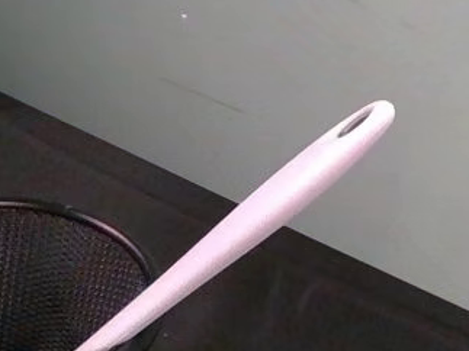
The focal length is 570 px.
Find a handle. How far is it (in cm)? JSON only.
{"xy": [325, 160], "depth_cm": 14.4}
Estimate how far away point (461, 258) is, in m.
0.74
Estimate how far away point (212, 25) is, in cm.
72.7
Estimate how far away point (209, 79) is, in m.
0.75
